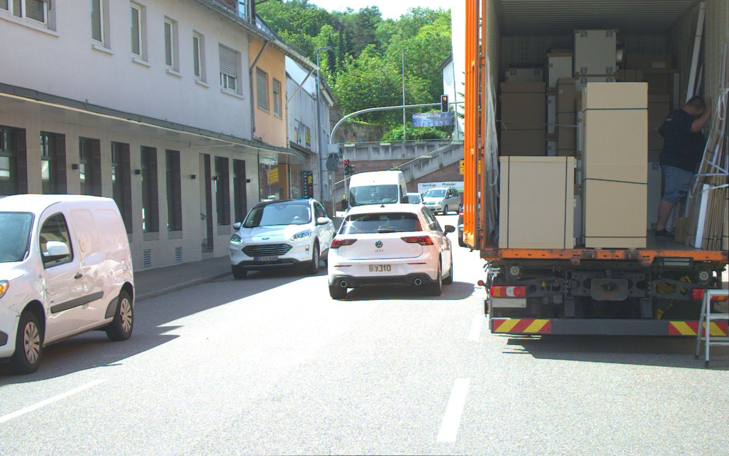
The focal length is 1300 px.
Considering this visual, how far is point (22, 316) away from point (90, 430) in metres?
3.81

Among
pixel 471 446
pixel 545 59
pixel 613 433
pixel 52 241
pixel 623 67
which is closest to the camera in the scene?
pixel 471 446

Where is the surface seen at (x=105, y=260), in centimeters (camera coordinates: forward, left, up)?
(1476, 291, -42)

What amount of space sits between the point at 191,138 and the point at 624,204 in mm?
19690

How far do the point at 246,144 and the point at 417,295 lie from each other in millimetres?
13939

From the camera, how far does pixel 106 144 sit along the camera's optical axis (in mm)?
27191

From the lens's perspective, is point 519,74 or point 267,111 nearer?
point 519,74

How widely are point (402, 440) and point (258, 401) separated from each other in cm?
185

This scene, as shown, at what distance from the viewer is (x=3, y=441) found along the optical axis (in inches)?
345

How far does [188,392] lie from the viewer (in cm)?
1072

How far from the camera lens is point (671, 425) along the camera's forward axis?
29.5 feet

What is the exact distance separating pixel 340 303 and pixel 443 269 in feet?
5.31

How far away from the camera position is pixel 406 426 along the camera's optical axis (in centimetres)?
886

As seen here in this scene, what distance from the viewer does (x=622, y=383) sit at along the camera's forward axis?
36.2 feet

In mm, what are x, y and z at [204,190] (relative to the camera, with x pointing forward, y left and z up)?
(33706, 4089, 851)

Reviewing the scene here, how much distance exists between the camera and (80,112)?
22.8m

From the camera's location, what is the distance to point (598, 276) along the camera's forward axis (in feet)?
43.1

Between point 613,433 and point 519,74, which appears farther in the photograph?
point 519,74

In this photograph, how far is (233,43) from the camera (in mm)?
37225

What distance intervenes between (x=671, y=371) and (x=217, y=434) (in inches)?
200

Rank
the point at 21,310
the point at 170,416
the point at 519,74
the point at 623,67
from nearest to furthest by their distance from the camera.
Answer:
1. the point at 170,416
2. the point at 21,310
3. the point at 623,67
4. the point at 519,74

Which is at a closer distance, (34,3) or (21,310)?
(21,310)

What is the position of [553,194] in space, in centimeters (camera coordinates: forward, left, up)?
(1271, -187, 28)
